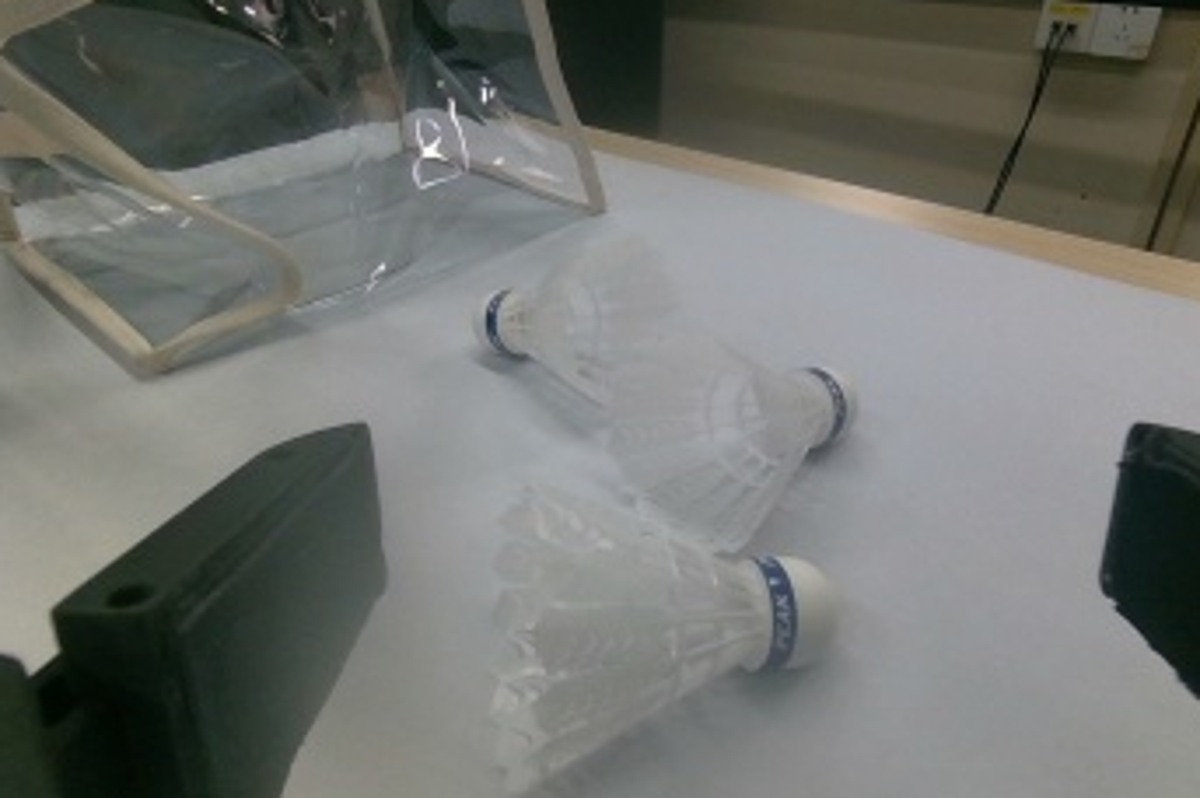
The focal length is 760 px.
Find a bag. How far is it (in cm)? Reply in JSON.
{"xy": [246, 145], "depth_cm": 29.3}
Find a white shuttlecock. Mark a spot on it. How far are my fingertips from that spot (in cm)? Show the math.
Where the fingertips would meet: pixel (730, 456), depth ≈ 11.2 cm
White shuttlecock: pixel (638, 617), depth ≈ 14.6 cm
Ahead = object depth − fingertip depth = 14.6 − 11.2 = 3.4 cm
Right of the fingertips ≈ -1.5 cm
Down from the fingertips ≈ 3.4 cm
Distance = √(ahead² + right² + down²) = √(3.4² + (-1.5)² + 3.4²) = 5.0 cm
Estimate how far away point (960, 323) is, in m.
0.324
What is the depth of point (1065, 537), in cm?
21.8
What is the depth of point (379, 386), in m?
0.290
